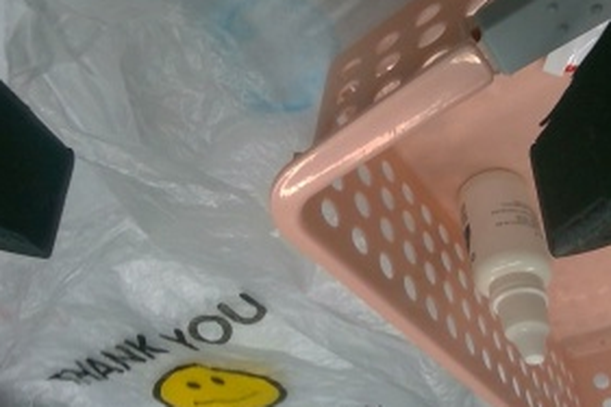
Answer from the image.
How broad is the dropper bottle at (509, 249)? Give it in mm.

30mm.

